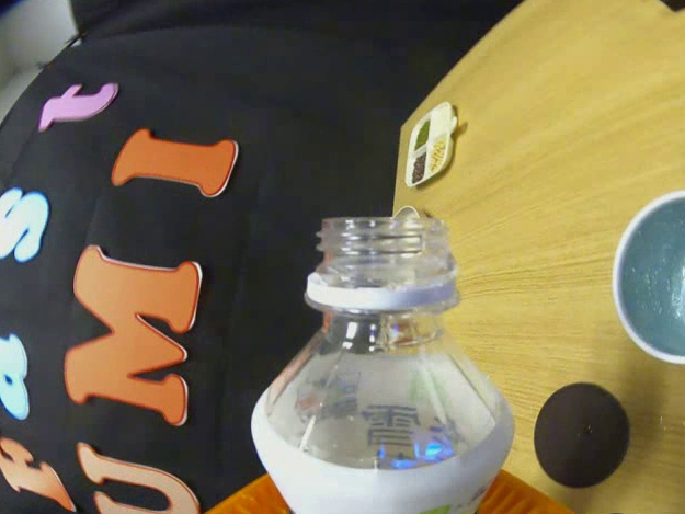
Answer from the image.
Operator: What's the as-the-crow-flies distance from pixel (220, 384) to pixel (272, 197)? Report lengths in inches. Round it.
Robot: 17
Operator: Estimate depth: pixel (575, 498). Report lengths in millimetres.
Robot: 193
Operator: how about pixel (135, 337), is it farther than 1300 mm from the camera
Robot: nope
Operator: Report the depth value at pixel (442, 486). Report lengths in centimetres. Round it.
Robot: 6
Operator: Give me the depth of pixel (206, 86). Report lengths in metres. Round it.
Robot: 0.78
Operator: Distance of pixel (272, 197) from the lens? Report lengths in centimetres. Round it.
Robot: 71
